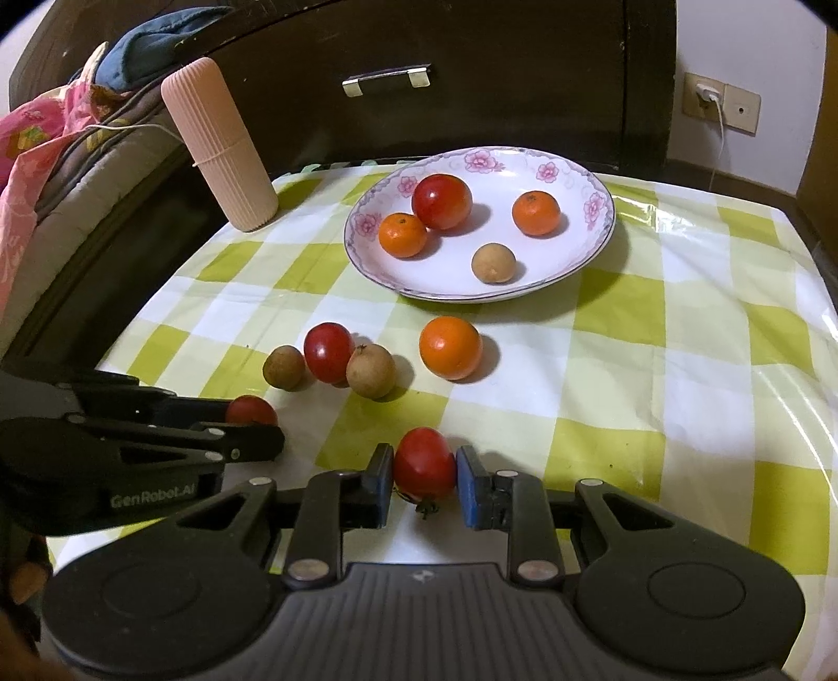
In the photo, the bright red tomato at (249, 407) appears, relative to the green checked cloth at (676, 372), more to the left.
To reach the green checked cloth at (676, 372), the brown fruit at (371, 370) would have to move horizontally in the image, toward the right.
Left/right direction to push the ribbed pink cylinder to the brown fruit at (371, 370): right.
